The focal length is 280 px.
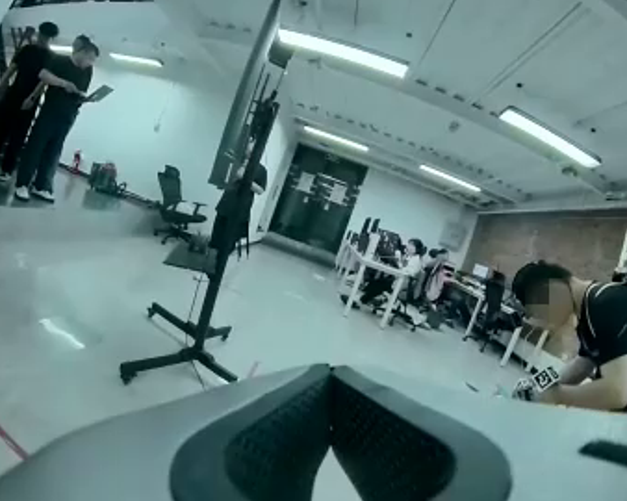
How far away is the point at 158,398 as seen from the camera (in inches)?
45.39

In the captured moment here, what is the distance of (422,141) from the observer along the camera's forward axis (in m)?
4.47

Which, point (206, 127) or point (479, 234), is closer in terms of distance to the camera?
point (206, 127)

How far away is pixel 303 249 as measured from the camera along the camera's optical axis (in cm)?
534.6

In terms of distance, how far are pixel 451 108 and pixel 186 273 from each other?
3.48 meters

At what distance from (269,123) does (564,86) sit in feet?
8.71

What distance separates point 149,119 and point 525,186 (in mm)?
6906

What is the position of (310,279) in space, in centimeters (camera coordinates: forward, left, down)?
(480.0, 5.1, 49.6)

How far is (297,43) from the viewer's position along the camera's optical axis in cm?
215.3

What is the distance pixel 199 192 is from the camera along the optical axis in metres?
4.28

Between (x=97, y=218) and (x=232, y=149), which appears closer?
(x=232, y=149)

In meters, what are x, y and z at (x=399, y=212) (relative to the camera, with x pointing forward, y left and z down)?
(5.316, -1.696, -0.745)

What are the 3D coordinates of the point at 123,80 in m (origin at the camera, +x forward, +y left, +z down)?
(4.076, 3.514, -3.033)

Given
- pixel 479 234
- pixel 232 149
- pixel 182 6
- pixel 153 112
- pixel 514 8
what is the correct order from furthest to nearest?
pixel 479 234, pixel 153 112, pixel 182 6, pixel 514 8, pixel 232 149

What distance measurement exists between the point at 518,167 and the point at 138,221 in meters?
5.96

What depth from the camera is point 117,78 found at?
4.06m

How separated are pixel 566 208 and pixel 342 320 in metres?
3.94

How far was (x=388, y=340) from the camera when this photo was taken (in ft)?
10.12

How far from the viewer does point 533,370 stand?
127.77 inches

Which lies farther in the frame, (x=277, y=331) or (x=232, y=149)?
(x=277, y=331)

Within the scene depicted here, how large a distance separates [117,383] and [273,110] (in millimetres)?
1511

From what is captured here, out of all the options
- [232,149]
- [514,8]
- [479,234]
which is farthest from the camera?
[479,234]

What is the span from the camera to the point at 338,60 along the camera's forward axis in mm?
2728
